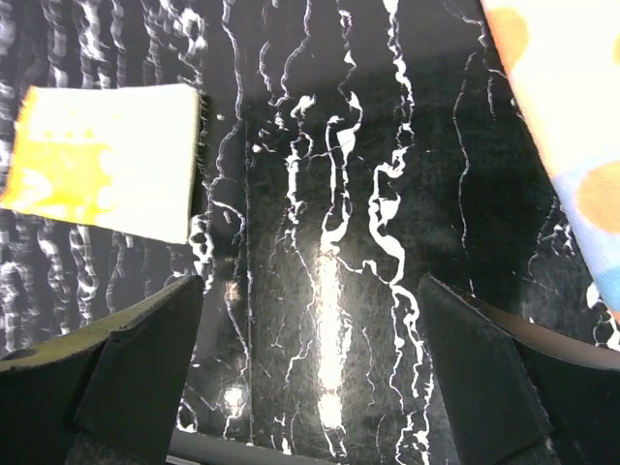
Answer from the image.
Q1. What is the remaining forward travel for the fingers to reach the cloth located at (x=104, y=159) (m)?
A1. about 0.219 metres

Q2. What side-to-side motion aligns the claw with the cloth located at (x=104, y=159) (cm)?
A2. left by 20.6 centimetres

